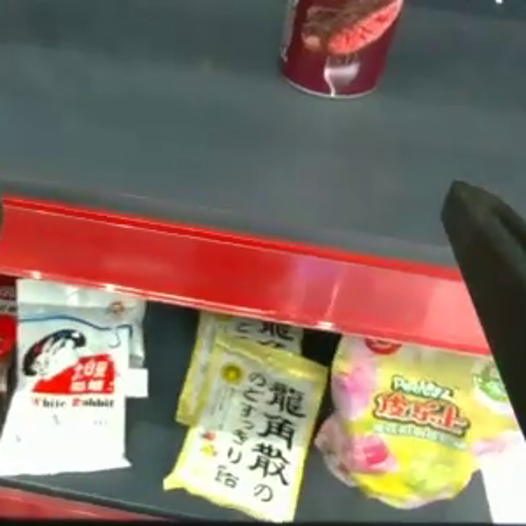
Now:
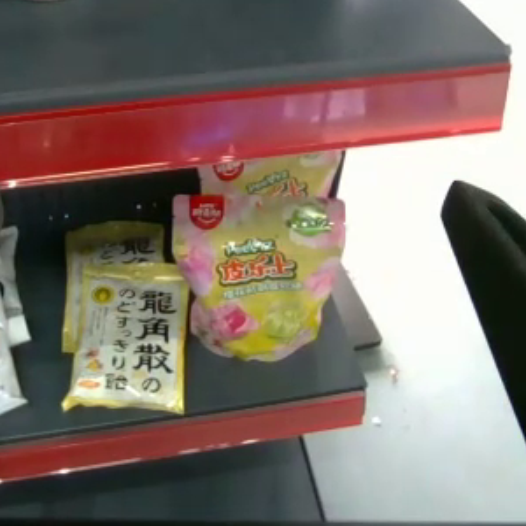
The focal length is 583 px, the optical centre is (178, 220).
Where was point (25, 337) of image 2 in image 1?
[142, 393]
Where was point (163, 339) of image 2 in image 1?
[286, 444]
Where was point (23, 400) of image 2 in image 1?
[127, 463]
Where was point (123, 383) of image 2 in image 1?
[234, 480]
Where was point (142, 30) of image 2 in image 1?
[436, 168]
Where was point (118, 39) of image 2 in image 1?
[408, 172]
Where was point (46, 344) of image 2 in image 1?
[160, 407]
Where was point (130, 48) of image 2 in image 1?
[424, 189]
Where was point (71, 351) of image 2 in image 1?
[184, 423]
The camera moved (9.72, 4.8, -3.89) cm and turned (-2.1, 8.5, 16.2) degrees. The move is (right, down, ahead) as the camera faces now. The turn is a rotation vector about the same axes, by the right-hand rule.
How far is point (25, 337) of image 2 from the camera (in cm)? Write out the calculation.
In image 1: (142, 393)
Lens distortion: small
Without the rotation = (142, 393) rotated by (2.1, -8.5, -16.2) degrees = (103, 388)
Shift in x = 103 - 25 = 78 px
Pixels from centre = 103 - 178 = -75 px
Depth = (focal length * move right - pixels from centre * move ahead) / shift = (583 * 9.72 - (-75) * (-3.89)) / 78 = (5666.76 - 291.75) / 78 = 5375.01 / 78 = 68.9 cm
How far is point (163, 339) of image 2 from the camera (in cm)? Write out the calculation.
In image 1: (286, 444)
Lens distortion: small
Without the rotation = (286, 444) rotated by (2.1, -8.5, -16.2) degrees = (252, 390)
Shift in x = 252 - 163 = 89 px
Pixels from centre = 252 - 178 = 74 px
Depth = (focal length * move right - pixels from centre * move ahead) / shift = (583 * 9.72 - 74 * (-3.89)) / 89 = (5666.76 - (-287.86)) / 89 = 5954.62 / 89 = 66.9 cm
